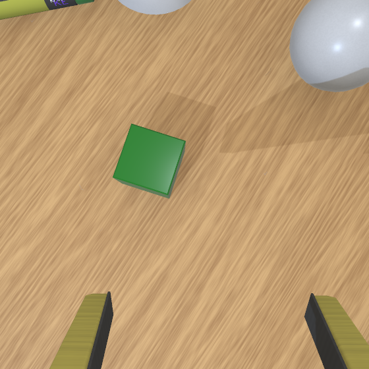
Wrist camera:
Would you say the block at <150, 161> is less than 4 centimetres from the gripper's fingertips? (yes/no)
no

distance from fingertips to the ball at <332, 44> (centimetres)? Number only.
13.9

